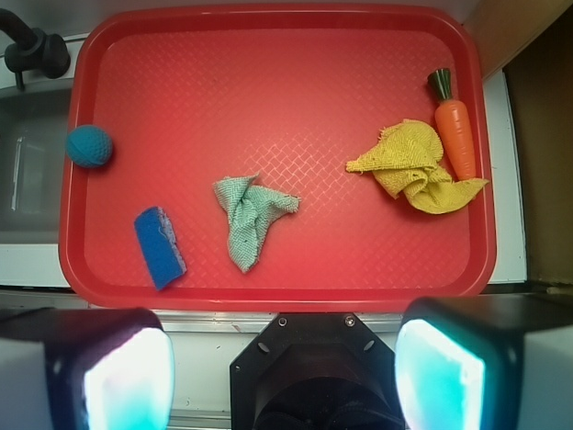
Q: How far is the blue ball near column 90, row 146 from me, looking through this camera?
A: 282 mm
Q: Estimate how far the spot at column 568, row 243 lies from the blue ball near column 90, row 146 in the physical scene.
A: 466 mm
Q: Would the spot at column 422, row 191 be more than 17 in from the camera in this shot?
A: no
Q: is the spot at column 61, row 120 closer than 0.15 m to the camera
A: no
